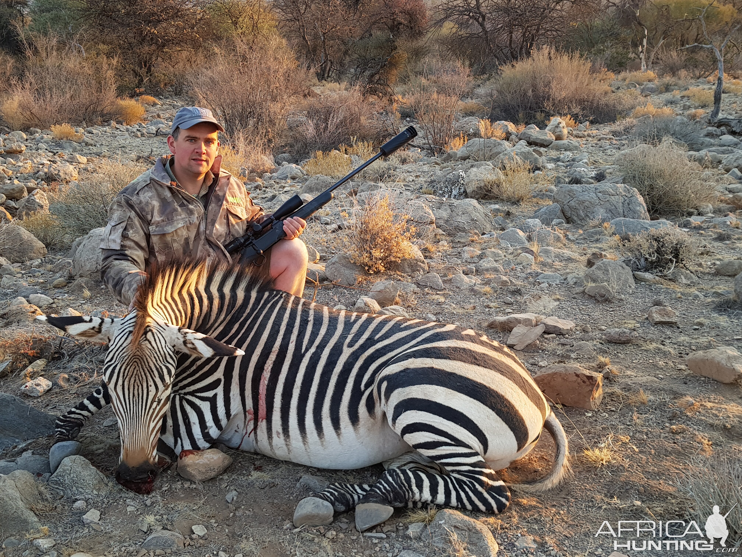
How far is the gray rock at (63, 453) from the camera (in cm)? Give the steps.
Opposite edges: (49, 468), (81, 444)
Real size ≈ 22.3 cm
Size in the image = √((81 − 49)² + (468 − 444)²) = 40 px
Focal length ≈ 550 px
Depth = focal length × real size / size in the image = 550 × 22.3 / 40 = 306.6 cm
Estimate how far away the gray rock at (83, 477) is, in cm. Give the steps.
Opposite edges: (60, 462), (103, 496)
Real size ≈ 28.8 cm
Size in the image = √((103 − 60)² + (496 − 462)²) = 55 px
Depth = focal length × real size / size in the image = 550 × 28.8 / 55 = 288.0 cm
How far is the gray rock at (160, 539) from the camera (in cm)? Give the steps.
Opposite edges: (142, 544), (183, 544)
Real size ≈ 19.3 cm
Size in the image = 183 − 142 = 41 px
Depth = focal length × real size / size in the image = 550 × 19.3 / 41 = 258.9 cm
